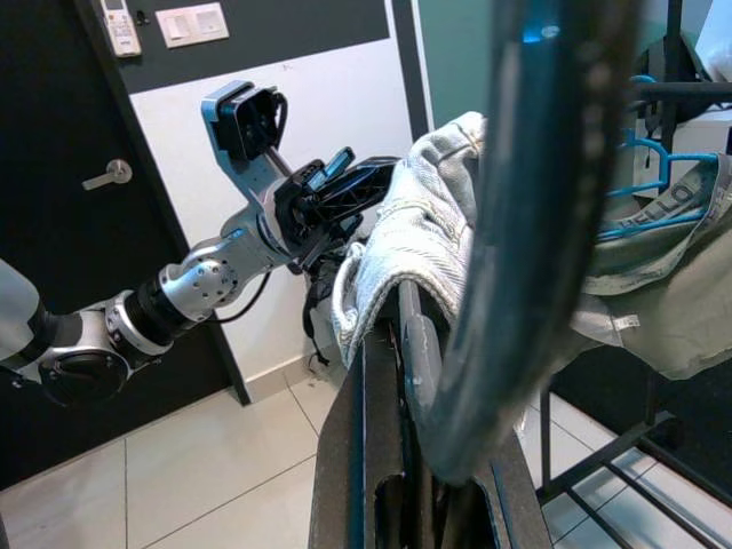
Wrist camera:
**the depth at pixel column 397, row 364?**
Roughly 7.6 cm from the viewpoint.

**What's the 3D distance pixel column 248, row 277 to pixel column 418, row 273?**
Around 32.0 cm.

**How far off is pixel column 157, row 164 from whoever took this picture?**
Pixel column 157, row 164 sits about 125.2 cm away.

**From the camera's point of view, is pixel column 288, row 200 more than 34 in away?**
no

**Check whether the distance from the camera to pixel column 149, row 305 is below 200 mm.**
no

